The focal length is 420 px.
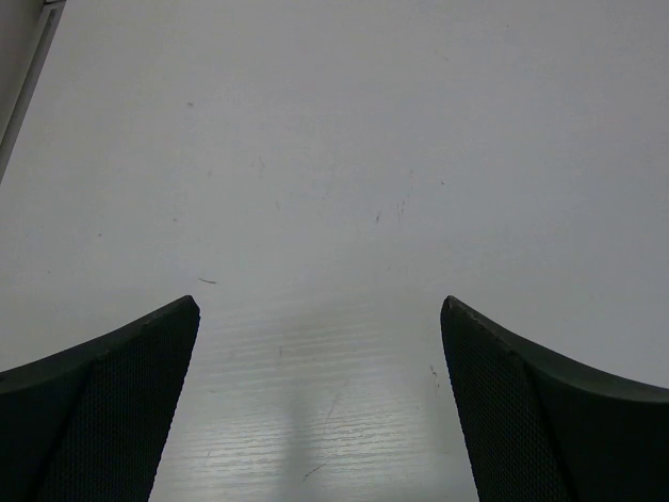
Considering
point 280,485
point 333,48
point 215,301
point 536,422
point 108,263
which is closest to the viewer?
point 536,422

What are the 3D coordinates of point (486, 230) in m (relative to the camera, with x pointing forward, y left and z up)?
(0.252, -0.092, 0.012)

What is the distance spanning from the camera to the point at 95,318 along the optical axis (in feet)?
0.83

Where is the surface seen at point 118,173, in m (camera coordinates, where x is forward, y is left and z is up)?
(0.311, 0.162, 0.058)

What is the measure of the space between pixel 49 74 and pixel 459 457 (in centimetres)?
45.4

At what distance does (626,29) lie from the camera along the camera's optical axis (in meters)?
0.32

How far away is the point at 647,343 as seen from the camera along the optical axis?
0.691 ft

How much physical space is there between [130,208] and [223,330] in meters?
0.12

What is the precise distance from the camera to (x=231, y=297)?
9.86 inches

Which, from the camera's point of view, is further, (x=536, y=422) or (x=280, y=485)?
(x=280, y=485)

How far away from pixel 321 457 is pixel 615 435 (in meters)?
0.17

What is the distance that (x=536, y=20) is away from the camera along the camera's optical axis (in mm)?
338

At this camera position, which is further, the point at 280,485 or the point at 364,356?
the point at 364,356

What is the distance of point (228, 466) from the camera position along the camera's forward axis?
0.21m

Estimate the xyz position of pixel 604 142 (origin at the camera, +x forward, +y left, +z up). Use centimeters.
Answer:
(27.4, -17.8, 7.1)

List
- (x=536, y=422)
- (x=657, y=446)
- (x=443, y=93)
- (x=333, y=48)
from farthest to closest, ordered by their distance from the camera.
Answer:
(x=333, y=48), (x=443, y=93), (x=536, y=422), (x=657, y=446)

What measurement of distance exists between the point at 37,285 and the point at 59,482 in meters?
0.25

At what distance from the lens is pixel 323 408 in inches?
8.43

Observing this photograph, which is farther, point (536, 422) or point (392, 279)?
point (392, 279)

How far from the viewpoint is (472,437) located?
0.11m

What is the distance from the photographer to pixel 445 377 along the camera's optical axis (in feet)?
0.70

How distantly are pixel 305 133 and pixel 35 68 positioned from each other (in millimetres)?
286

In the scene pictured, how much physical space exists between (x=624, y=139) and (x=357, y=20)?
9.13 inches
